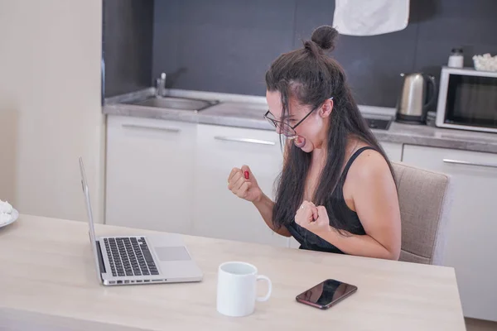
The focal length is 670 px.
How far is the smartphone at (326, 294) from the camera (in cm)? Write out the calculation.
Edges: (295, 300), (357, 288)
Physical size across the line of sight ≈ 13.5 cm
Size in the image = √((357 - 295)² + (300 - 288)²) = 63 px
Depth = focal length × physical size / size in the image = 670 × 13.5 / 63 = 143.6 cm
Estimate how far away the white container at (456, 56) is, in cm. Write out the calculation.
Edges: (455, 47), (455, 68)
Physical size across the line of sight ≈ 9.4 cm
Size in the image = 68 - 47 = 21 px
Depth = focal length × physical size / size in the image = 670 × 9.4 / 21 = 299.9 cm
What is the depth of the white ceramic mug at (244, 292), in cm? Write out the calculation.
Edges: (216, 289), (272, 289)
Physical size across the line of sight ≈ 10.9 cm
Size in the image = 272 - 216 = 56 px
Depth = focal length × physical size / size in the image = 670 × 10.9 / 56 = 130.4 cm
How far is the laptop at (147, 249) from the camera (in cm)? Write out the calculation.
Edges: (81, 180), (202, 278)
Physical size across the line of sight ≈ 36.5 cm
Size in the image = √((202 - 81)² + (278 - 180)²) = 156 px
Depth = focal length × physical size / size in the image = 670 × 36.5 / 156 = 156.8 cm
